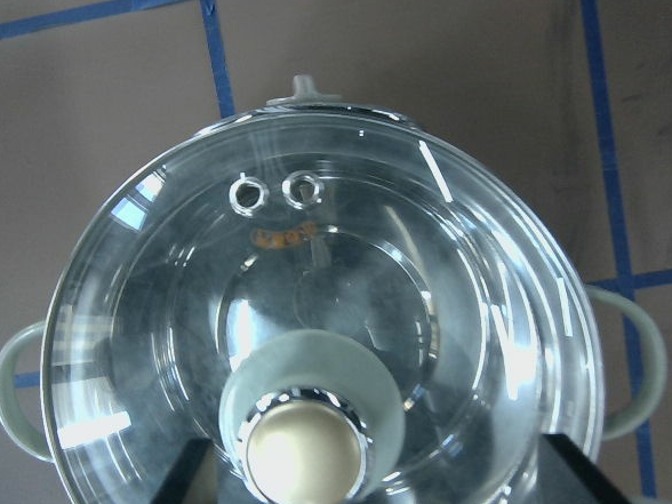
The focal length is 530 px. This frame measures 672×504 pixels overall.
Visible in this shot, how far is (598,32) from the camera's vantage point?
33.3 centimetres

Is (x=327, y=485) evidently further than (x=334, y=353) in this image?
No

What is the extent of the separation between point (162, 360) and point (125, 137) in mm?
163

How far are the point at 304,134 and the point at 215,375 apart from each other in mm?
145

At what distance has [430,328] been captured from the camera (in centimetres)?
28.7

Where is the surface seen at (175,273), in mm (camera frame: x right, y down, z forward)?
(-80, 11, 262)

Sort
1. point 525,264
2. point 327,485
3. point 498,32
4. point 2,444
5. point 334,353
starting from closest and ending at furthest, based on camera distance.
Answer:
1. point 327,485
2. point 334,353
3. point 525,264
4. point 498,32
5. point 2,444

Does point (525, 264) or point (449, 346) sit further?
point (449, 346)

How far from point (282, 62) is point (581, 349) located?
24.6 centimetres

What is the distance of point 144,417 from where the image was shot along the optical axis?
26.0 cm

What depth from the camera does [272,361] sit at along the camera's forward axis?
18.5 centimetres

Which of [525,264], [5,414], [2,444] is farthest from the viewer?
[2,444]

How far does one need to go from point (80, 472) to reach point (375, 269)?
0.555 feet

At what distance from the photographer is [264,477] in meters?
0.17

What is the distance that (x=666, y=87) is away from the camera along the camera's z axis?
1.101 ft

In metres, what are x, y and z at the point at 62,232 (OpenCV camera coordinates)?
(-0.187, -0.013, 0.361)

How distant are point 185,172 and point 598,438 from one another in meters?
0.21

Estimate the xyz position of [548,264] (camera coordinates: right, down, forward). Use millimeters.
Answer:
(88, 5, 220)

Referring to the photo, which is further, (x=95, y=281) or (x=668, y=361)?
(x=668, y=361)

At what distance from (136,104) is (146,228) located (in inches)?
5.93

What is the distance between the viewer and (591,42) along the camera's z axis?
0.33 m

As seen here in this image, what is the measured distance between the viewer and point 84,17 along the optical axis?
34.4 centimetres

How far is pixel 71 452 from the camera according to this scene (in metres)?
0.23
